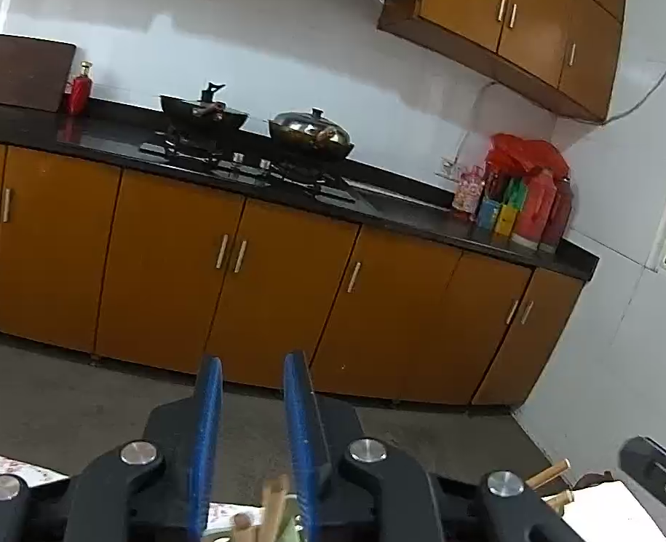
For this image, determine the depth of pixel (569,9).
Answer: I'd say 61 inches.
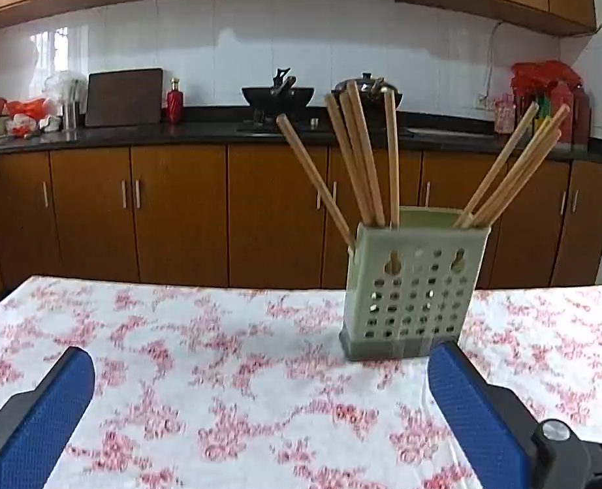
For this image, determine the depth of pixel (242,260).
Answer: I'd say 63 inches.
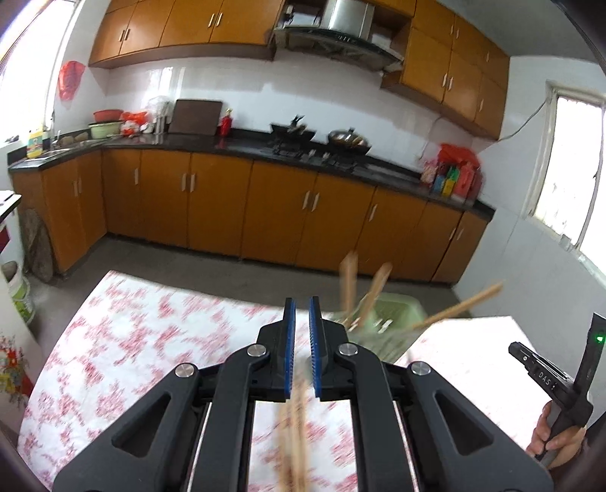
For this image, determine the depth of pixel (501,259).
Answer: I'd say 54 inches.
